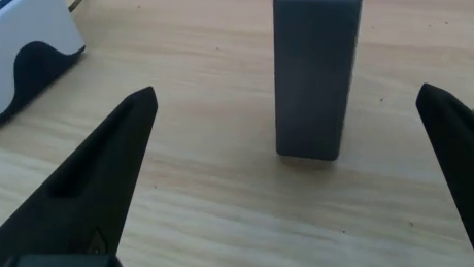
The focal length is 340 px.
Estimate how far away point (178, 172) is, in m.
0.21
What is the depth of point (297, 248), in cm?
16.8
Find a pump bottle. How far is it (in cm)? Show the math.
Position in the image: (317, 59)
Edges: (274, 42), (356, 42)
Apparent size = 356 − 274 = 82 px
Actual size ≈ 3.4 cm
Depth = focal length × actual size ÷ apparent size = 340 × 3.4 ÷ 82 = 14.1 cm
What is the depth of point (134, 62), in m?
0.31
